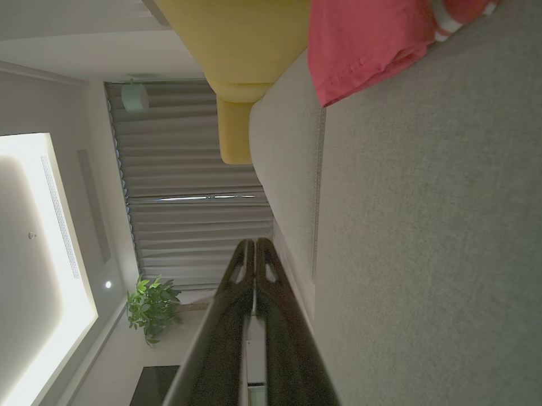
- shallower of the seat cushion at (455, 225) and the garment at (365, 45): the seat cushion
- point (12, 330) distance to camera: 2135 mm
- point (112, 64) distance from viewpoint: 2350 mm
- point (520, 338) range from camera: 116 mm
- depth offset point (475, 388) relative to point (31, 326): -2220 mm
